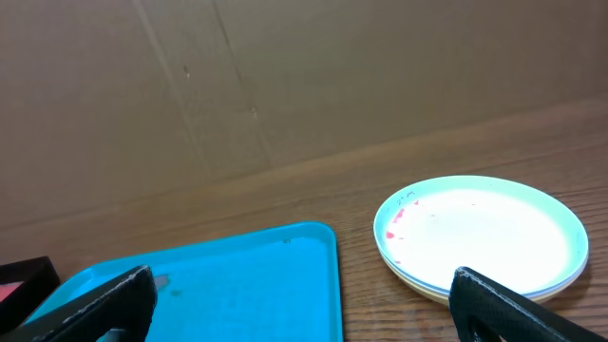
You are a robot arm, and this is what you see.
Q: lateral offset of the turquoise tray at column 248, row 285 from the end effector's fingertips. No need to be exact.
=> Left: 6 cm
Q: lateral offset of the top plate at column 480, row 222 from the end effector's fingertips. No need to be exact.
=> Right: 20 cm
